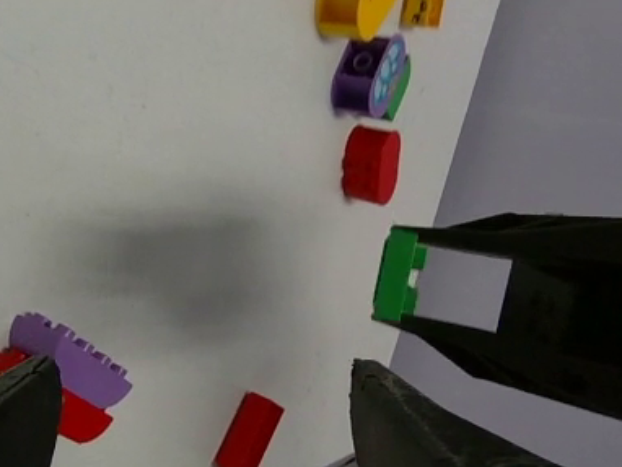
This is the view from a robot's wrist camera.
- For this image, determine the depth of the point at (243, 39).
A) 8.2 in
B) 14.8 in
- B
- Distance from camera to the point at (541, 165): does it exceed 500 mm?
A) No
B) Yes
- B
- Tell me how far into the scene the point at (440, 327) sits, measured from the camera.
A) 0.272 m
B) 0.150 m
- A
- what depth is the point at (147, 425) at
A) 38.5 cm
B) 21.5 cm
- A
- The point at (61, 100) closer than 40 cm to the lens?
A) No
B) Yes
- B
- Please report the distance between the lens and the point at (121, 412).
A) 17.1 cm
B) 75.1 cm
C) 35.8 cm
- C
